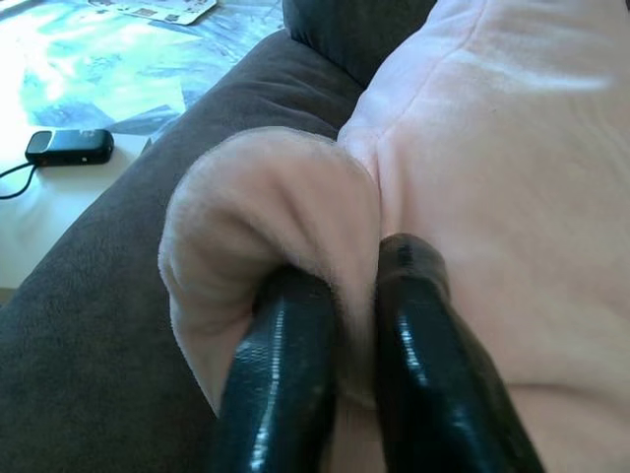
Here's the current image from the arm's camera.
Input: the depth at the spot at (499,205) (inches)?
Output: 4.4 in.
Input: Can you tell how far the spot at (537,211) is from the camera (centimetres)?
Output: 11.5 cm.
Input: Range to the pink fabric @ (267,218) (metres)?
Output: 0.069 m.
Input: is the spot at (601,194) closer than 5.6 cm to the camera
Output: No.
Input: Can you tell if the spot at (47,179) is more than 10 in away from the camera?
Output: Yes.
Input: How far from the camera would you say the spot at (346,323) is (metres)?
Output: 0.069 m.
